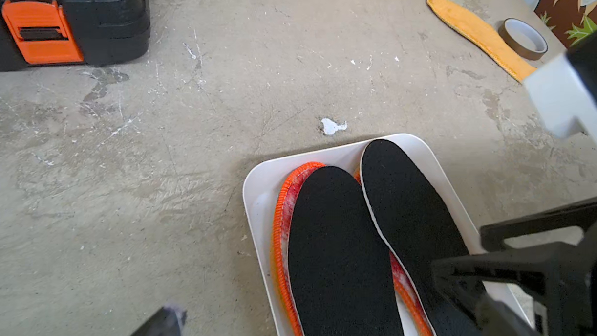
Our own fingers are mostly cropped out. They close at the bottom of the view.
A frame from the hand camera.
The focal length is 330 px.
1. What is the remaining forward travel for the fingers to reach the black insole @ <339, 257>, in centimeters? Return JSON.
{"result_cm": 11.9}
